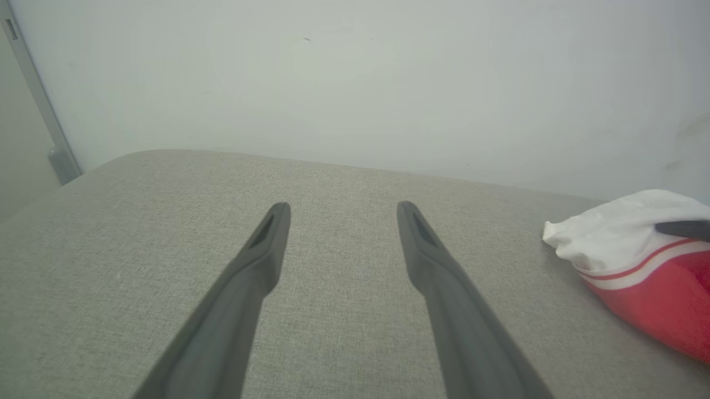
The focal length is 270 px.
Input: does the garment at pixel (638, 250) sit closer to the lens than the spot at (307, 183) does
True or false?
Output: true
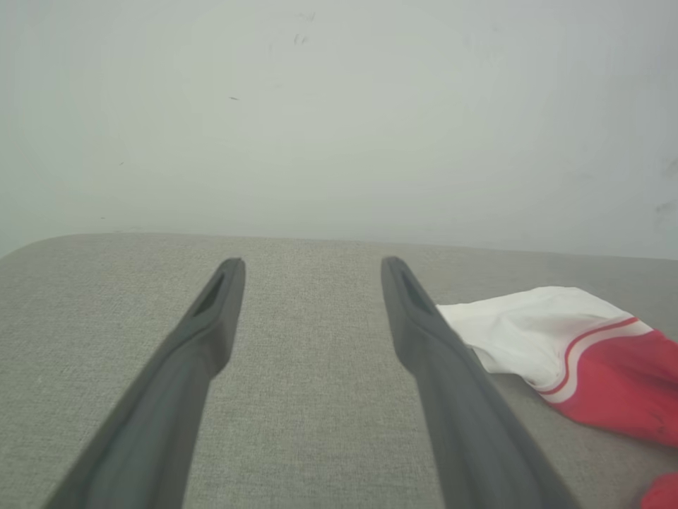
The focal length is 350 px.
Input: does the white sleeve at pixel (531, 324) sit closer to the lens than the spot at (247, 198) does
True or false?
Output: true
